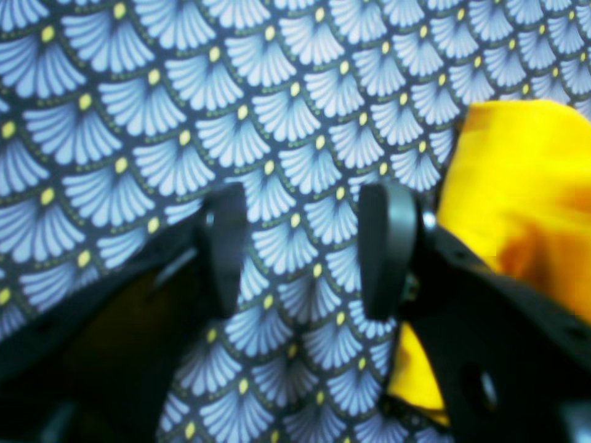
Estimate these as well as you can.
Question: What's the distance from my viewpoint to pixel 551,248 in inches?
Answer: about 6 inches

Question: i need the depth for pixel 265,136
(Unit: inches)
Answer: about 6 inches

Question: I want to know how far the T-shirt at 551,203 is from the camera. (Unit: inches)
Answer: about 6 inches

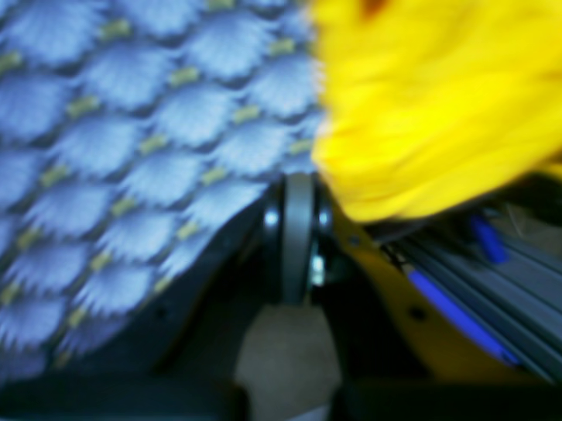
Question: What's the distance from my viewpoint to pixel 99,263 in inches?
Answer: about 6 inches

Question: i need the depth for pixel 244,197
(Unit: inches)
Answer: about 6 inches

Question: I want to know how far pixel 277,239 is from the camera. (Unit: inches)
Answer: about 4 inches

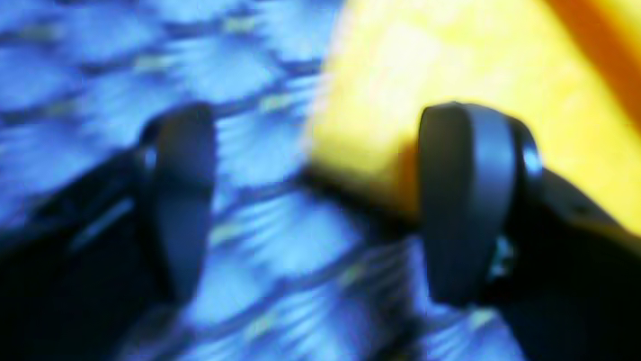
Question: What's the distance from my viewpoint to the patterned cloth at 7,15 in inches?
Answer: about 6 inches

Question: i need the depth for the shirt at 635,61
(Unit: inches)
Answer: about 6 inches

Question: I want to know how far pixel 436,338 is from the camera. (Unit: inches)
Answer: about 5 inches

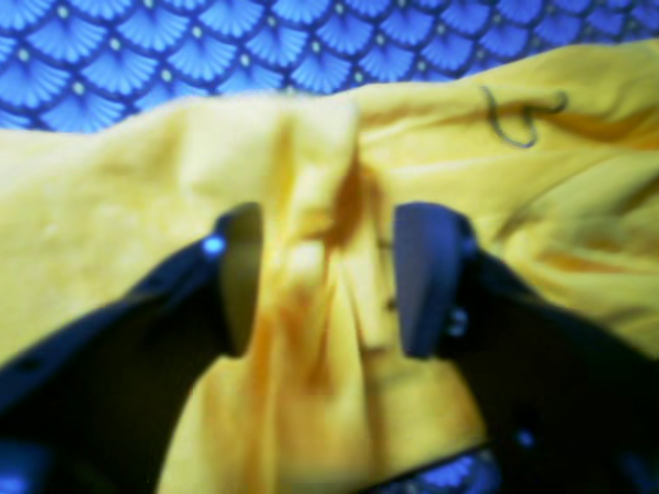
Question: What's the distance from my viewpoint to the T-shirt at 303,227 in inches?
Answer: about 6 inches

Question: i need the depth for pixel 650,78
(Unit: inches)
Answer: about 8 inches

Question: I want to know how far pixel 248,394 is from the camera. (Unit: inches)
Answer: about 6 inches

